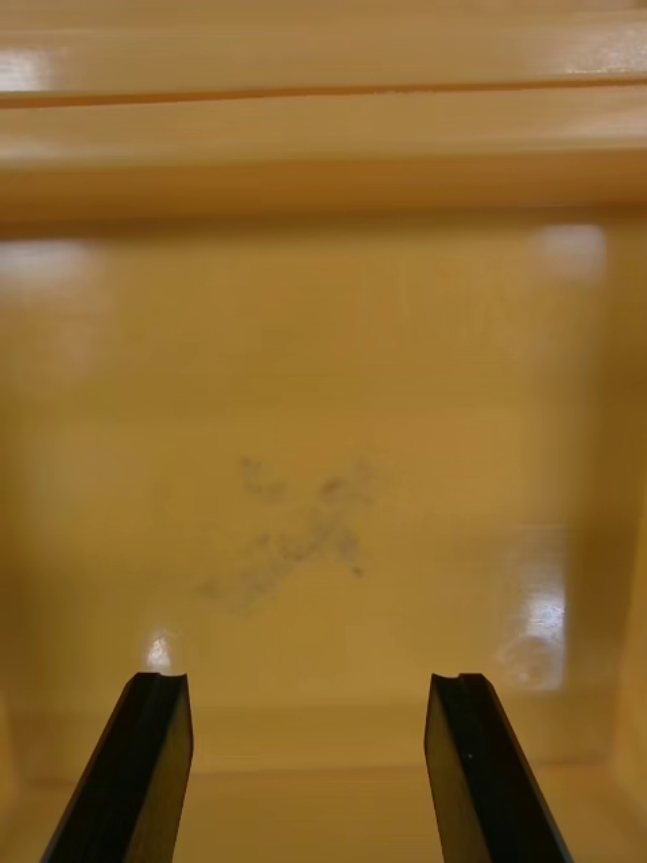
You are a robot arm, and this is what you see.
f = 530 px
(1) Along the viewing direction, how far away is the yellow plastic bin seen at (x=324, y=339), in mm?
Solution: About 212 mm
